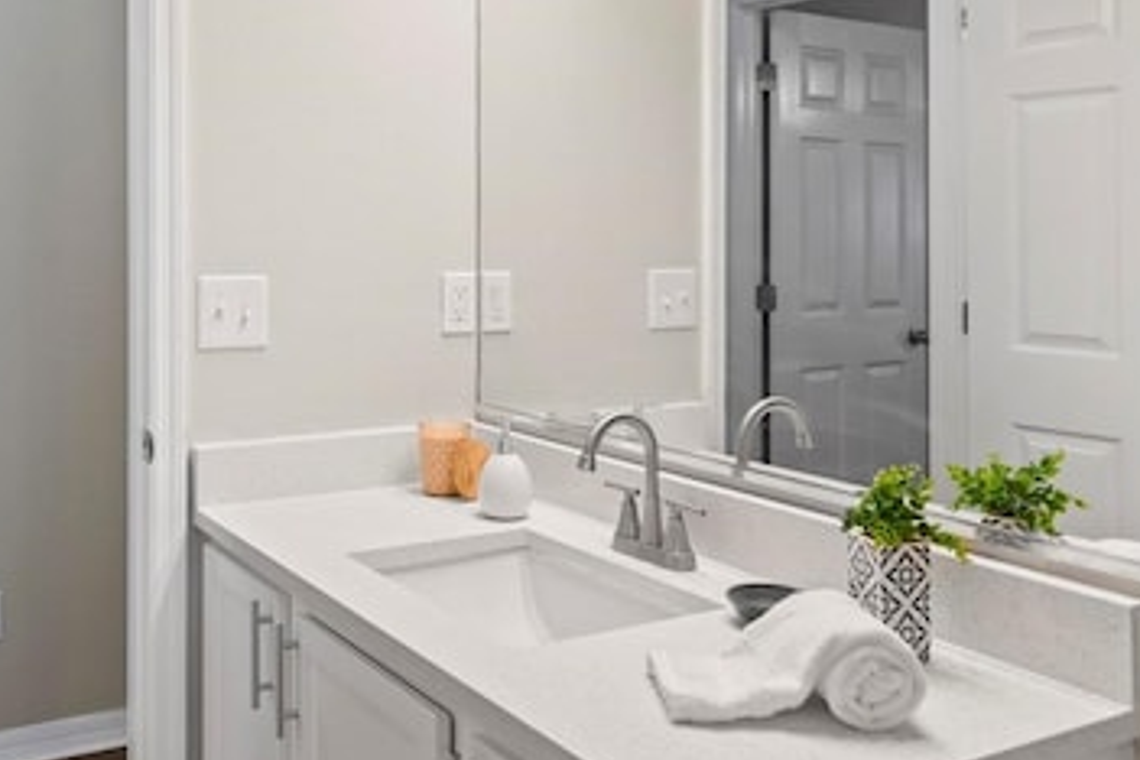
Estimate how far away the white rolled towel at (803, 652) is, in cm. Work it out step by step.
Endpoints: (647, 657), (925, 669)
Physical size ≈ 26.3 cm
Size in pixels = √((925 - 647)² + (669 - 657)²) = 278 px
Focal length ≈ 1260 px
Depth = focal length × physical size / size in pixels = 1260 × 26.3 / 278 = 119.2 cm
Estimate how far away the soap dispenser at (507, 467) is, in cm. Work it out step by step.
Endpoints: (507, 423), (495, 521)
Physical size ≈ 15.4 cm
Size in pixels = √((507 - 495)² + (521 - 423)²) = 99 px
Depth = focal length × physical size / size in pixels = 1260 × 15.4 / 99 = 196.0 cm
